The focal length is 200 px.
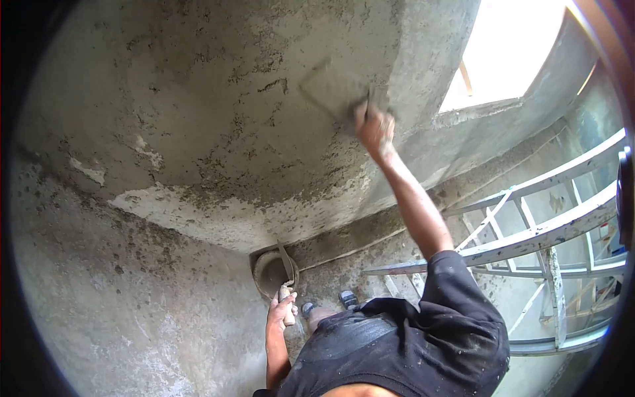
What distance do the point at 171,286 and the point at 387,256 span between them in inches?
54.03

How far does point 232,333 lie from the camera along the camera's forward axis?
0.67 meters

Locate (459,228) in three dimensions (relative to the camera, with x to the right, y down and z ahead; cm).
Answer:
(118.1, 26.0, 142.9)

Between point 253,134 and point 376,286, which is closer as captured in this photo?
point 253,134

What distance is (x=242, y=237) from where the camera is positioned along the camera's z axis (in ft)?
3.00

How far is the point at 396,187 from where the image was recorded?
1.309 feet

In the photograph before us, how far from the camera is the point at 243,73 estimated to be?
252 millimetres

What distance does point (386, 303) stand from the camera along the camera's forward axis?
401mm

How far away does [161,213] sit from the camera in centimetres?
48.4

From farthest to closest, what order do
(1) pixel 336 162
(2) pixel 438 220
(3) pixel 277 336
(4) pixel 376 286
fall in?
1. (4) pixel 376 286
2. (1) pixel 336 162
3. (3) pixel 277 336
4. (2) pixel 438 220

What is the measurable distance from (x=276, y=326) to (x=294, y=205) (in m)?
0.46

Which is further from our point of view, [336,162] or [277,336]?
[336,162]

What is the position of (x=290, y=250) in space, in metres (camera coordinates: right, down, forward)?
(-0.213, 0.370, 1.403)

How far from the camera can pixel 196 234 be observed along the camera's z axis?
694 millimetres

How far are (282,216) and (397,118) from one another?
1.978ft

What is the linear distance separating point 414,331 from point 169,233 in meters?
0.75

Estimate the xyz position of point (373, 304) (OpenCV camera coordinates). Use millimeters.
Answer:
(129, 259, 438)

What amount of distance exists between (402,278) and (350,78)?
4.587ft

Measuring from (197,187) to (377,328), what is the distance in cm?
51.1

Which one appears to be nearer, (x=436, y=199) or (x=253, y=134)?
(x=253, y=134)

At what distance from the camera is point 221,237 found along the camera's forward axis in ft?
2.69

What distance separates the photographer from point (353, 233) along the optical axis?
141.6 cm

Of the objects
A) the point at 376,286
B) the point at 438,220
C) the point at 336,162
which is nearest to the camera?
the point at 438,220
